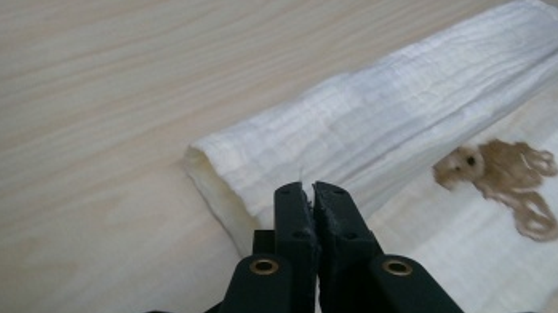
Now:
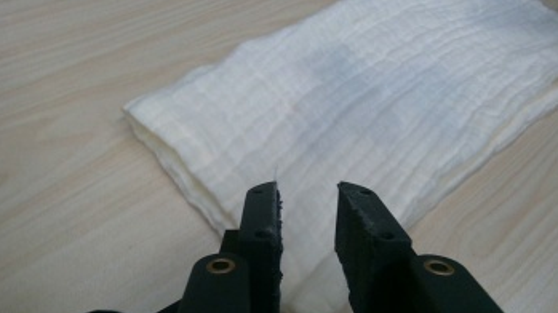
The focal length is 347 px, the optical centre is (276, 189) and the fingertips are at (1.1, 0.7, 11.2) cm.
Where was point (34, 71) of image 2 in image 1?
[102, 139]
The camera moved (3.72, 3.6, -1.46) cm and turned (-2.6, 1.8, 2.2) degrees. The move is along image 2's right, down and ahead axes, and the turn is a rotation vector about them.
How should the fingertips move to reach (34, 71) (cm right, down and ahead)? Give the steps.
Match in image 1: (102, 139)
Lens distortion: small
Without the rotation = (102, 139) rotated by (2.6, -1.8, -2.2) degrees = (85, 129)
Shift in y = 129 - 71 = 58 px
Pixels from centre = 129 - 189 = -60 px
Depth = (focal length * move down - pixels from centre * move ahead) / shift = (347 * 3.6 - (-60) * (-1.46)) / 58 = (1249.2 - 87.6) / 58 = 1161.6 / 58 = 20.0 cm
Right of the camera: about -14.1 cm
Down from the camera: about -6.9 cm
From the fingertips = (right, down, depth) - fingertips = (-14.1, -6.9, 20.0) - (1.1, 0.7, 11.2) = (-15.2, -7.6, 8.8) cm
Would the fingertips close on that exact spot? no
